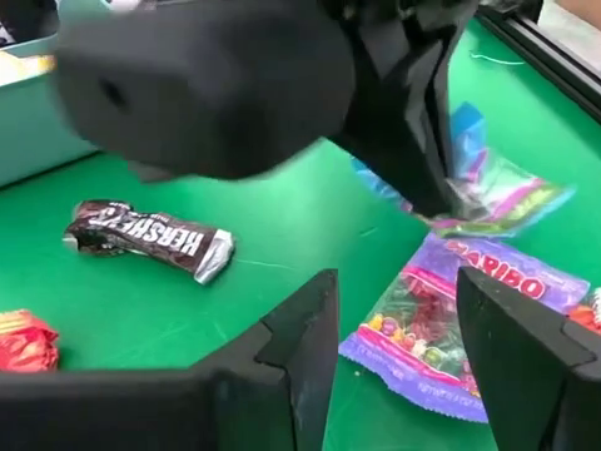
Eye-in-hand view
Where does the dark chocolate bar sit, left or right, with respect to the gripper? Answer: Left.
In the approach direction, what's the distance between the fingertips and the dark chocolate bar? Answer: 8.3 cm.
